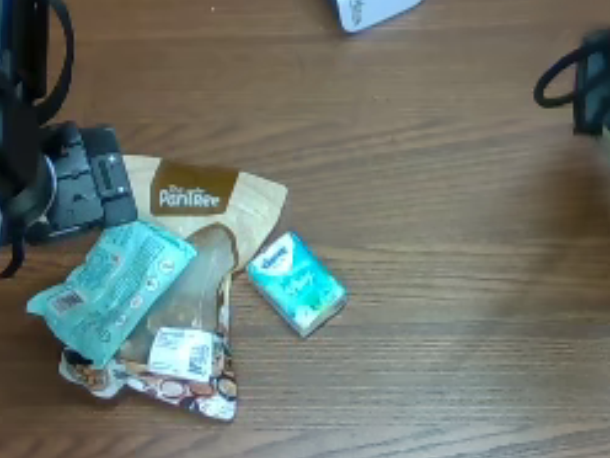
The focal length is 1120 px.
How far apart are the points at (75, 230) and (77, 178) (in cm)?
3.2
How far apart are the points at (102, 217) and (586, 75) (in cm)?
32.8
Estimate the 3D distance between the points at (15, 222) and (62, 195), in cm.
5.5
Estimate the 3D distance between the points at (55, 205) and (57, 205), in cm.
0.2
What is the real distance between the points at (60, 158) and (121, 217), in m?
0.05
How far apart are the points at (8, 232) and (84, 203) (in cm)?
5.1
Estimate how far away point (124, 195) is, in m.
0.72
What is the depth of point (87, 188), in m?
0.70
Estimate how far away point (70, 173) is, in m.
0.70
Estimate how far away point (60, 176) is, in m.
0.70
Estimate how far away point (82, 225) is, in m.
0.69
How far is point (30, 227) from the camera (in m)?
0.68
